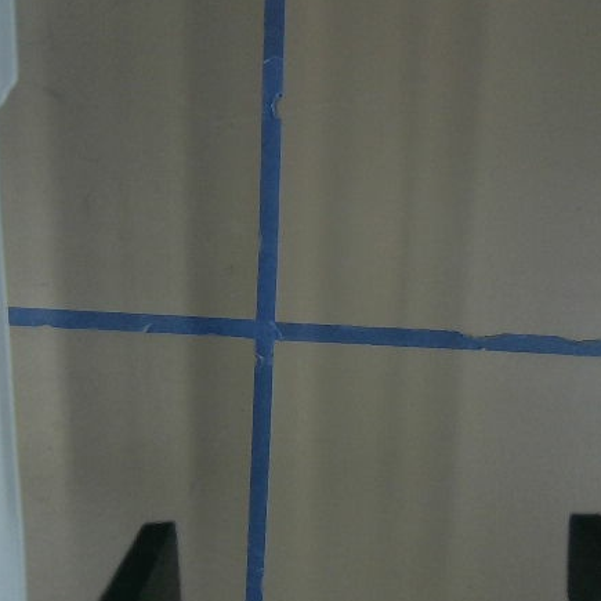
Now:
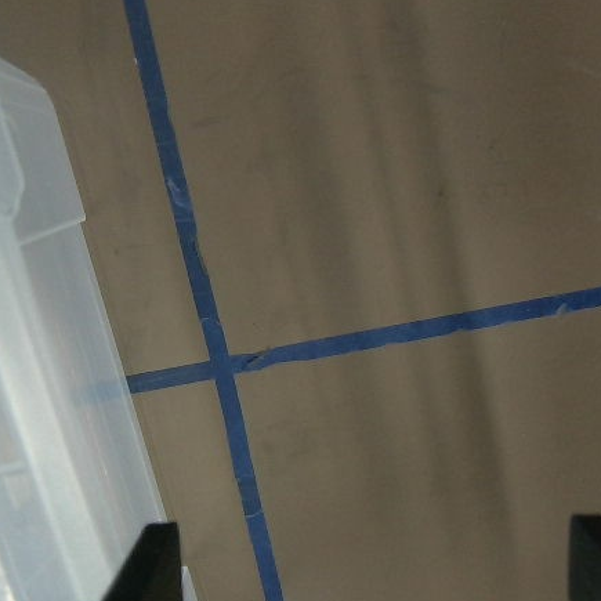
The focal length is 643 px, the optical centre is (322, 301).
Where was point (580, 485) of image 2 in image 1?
[148, 498]
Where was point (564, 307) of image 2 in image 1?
[151, 326]
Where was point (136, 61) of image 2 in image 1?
out of view
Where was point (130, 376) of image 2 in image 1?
out of view
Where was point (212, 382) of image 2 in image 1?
out of view
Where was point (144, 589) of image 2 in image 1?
on the gripper
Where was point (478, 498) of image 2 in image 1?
[49, 487]
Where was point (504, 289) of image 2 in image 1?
[97, 296]
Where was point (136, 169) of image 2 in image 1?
out of view
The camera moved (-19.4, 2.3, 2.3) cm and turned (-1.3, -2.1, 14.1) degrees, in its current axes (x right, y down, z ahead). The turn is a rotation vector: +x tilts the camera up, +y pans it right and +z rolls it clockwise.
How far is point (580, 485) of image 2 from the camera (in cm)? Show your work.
Match in image 1: (148, 498)
Lens distortion: small
With the camera's turn undone = (148, 498) rotated by (1.3, 2.1, -14.1) degrees = (224, 514)
Disparity in x = 224 - 580 = -356 px
Pixels from centre = 224 - 322 = -98 px
Depth = (focal length × move right - pixels from centre × move ahead) / disparity = (643 × (-19.4) - (-98) × 2.3) / (-356) = (-12474.2 - (-225.4)) / (-356) = -12248.8 / (-356) = 34.4 cm
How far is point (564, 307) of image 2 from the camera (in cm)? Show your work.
Match in image 1: (151, 326)
Lens distortion: small
With the camera's turn undone = (151, 326) rotated by (1.3, 2.1, -14.1) degrees = (185, 349)
Disparity in x = 185 - 564 = -379 px
Pixels from centre = 185 - 322 = -137 px
Depth = (focal length × move right - pixels from centre × move ahead) / disparity = (643 × (-19.4) - (-137) × 2.3) / (-379) = (-12474.2 - (-315.1)) / (-379) = -12159.1 / (-379) = 32.1 cm
